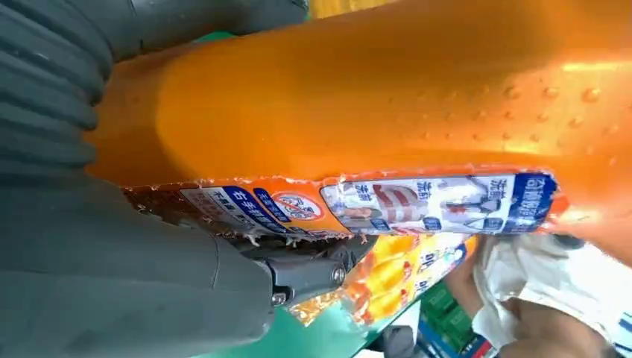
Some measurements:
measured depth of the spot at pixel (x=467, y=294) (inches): 28.6
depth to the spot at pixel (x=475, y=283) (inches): 28.2
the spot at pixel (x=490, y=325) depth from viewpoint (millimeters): 656
